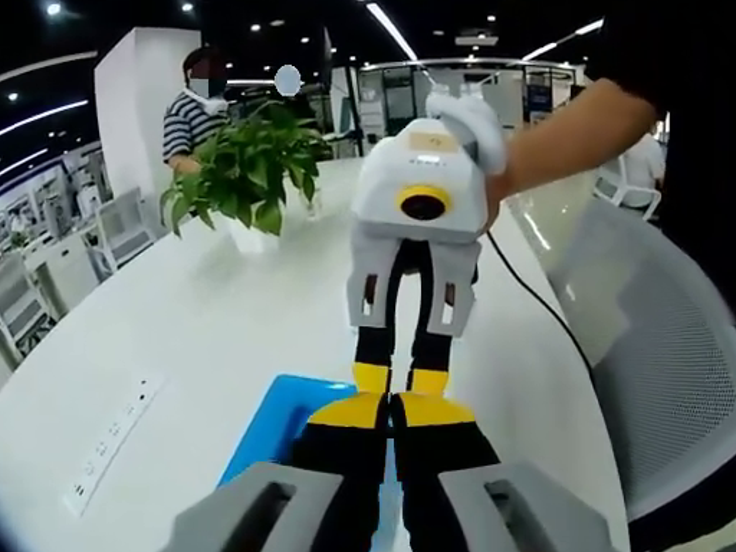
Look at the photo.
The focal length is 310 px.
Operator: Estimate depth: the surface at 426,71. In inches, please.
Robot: 194.5
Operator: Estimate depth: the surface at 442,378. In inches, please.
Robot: 6.5
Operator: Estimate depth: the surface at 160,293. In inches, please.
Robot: 23.4
